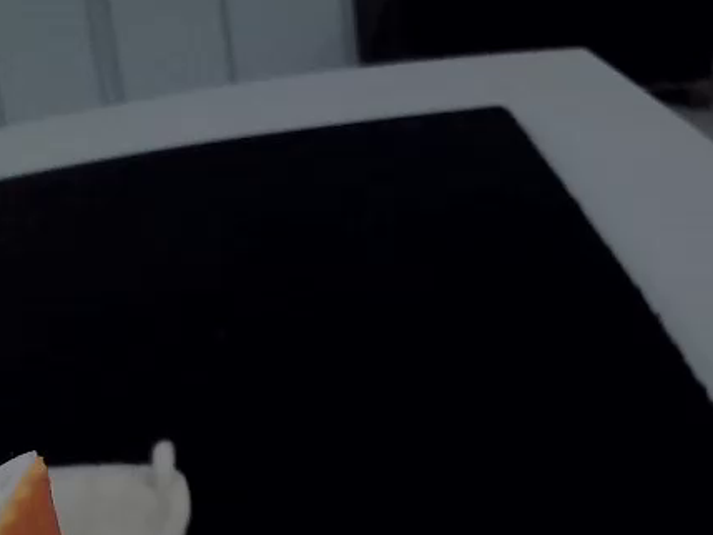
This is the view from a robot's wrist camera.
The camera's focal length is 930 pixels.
Depth of the surface at [82, 40] from the viewer? 339.2cm
what's the real distance the surface at [710, 359] to the surface at [406, 98] 57.7cm
Estimate the depth separation of the surface at [366, 57] relative to the surface at [700, 318]. 346.9cm
What's the distance to the surface at [256, 67] from the camera position? 354.2cm
What's the z-distance of the surface at [384, 95] from the camera? 101.5cm
Work out how far the surface at [406, 98] is from the camera's viewpoint. 99.1cm
Let me check the distance from the surface at [384, 95] to the surface at [700, 318]. 56.5cm
